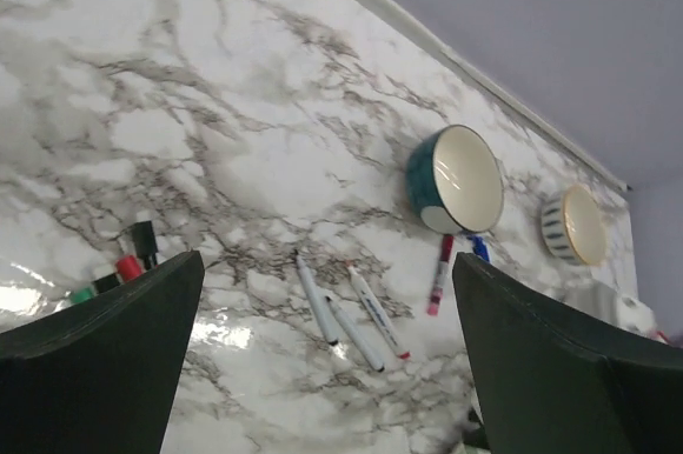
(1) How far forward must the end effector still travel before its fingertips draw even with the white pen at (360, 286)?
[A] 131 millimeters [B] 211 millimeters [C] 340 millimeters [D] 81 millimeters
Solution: [A]
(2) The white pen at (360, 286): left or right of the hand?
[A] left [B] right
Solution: [B]
